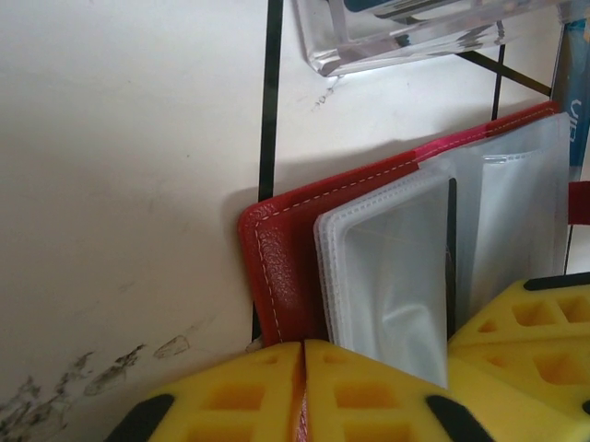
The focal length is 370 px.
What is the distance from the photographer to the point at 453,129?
12.3 centimetres

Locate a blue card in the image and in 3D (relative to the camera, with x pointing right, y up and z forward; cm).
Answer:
(577,101), at (14.3, 6.1, 18.1)

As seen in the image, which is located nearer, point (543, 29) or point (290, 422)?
point (290, 422)

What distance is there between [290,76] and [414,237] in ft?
0.171

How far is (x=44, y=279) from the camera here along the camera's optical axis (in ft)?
0.199

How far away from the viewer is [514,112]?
0.482ft

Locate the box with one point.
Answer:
(407, 41)

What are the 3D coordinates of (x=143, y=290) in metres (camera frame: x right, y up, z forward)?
(-0.029, -0.013, 0.071)

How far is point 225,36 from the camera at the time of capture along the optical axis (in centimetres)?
7.3

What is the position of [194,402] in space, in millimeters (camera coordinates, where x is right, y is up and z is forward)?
(-17, -30, 61)

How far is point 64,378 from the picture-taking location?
65mm

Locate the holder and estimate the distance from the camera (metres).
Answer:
[277,268], 0.083 metres

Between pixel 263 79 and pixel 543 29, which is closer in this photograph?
pixel 263 79

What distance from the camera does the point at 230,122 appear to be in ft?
0.250

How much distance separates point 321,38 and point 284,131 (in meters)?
0.023

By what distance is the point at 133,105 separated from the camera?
65 millimetres

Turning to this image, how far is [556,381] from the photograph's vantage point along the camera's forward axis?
101 mm

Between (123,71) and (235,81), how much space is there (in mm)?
22

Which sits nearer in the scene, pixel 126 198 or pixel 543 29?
pixel 126 198

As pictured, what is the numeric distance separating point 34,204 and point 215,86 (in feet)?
0.128
